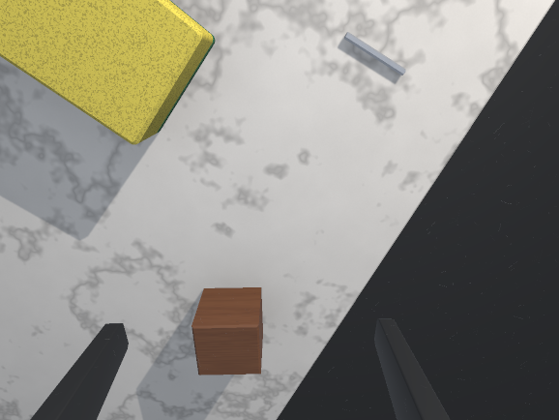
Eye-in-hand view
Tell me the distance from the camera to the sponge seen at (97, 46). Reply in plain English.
Seen from the camera, the sponge seen at (97, 46) lies at a depth of 16.4 centimetres.
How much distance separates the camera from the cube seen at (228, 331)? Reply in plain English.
The distance between the lens and the cube seen at (228, 331) is 22.3 centimetres.
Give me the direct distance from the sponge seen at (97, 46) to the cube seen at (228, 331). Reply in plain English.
The sponge seen at (97, 46) and the cube seen at (228, 331) sit about 17.4 centimetres from each other.
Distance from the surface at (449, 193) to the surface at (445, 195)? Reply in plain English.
The distance separating the surface at (445, 195) and the surface at (449, 193) is roughly 1.2 centimetres.
